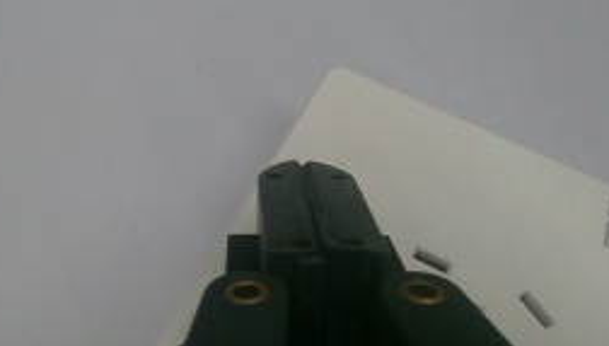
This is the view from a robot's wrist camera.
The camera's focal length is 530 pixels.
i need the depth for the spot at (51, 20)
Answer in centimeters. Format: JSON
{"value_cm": 17.0}
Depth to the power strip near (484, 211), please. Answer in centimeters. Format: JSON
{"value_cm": 13.2}
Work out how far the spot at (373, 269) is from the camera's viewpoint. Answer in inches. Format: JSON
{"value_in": 3.1}
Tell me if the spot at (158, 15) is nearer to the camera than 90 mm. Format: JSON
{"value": false}
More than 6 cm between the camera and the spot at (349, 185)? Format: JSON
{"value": true}
